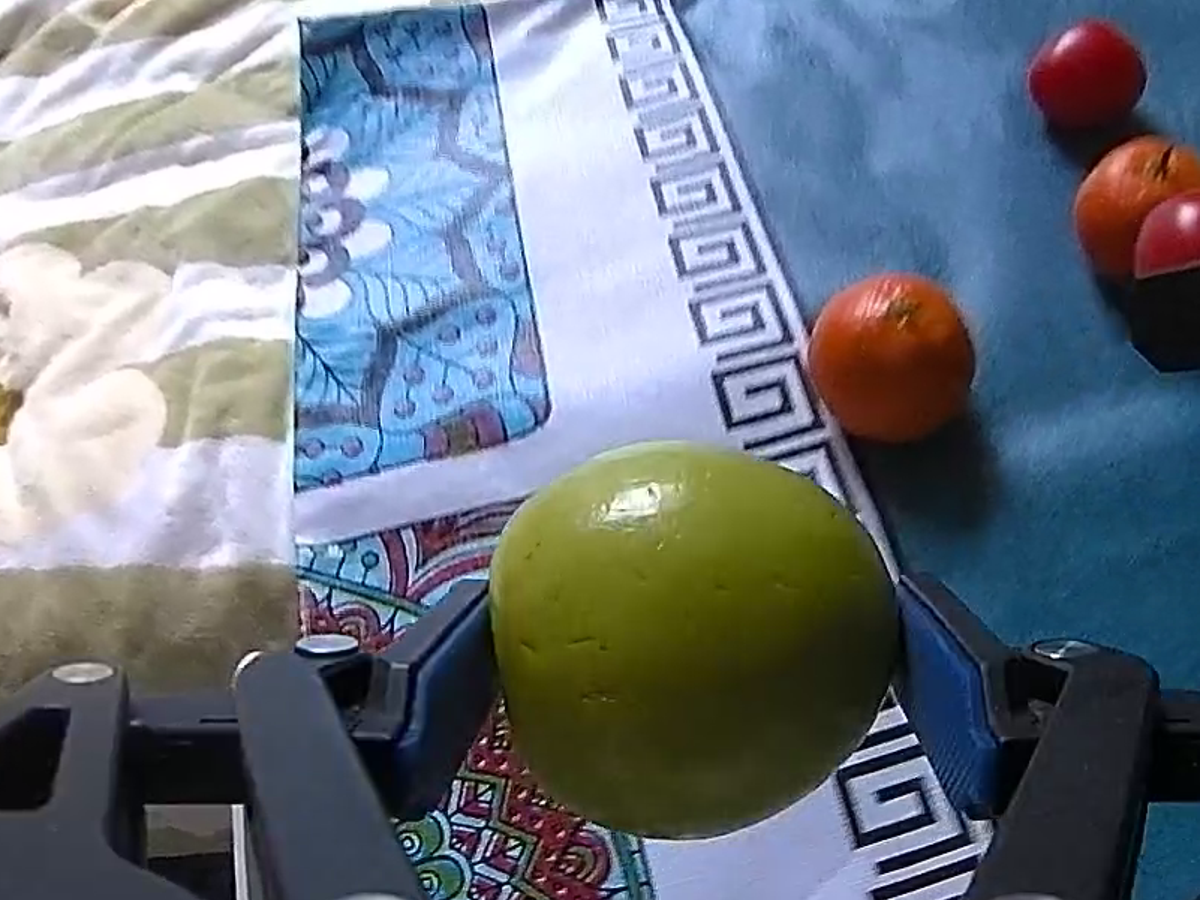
Is the green fruit located at (697, 619) wider than 80 millimetres across?
1. No
2. Yes
1. No
The orange located at (887, 342) is the destination. Which way should the green fruit located at (697, 619) be pushed: left or right?
1. right
2. left
1. right
Is the orange located at (887, 342) farther from the camera than the green fruit located at (697, 619)? Choose farther if so, closer if not.
1. farther
2. closer
1. farther
To put the orange located at (887, 342) at the green fruit located at (697, 619), which way in the frame must it move? Choose up or down.
1. up
2. down
2. down
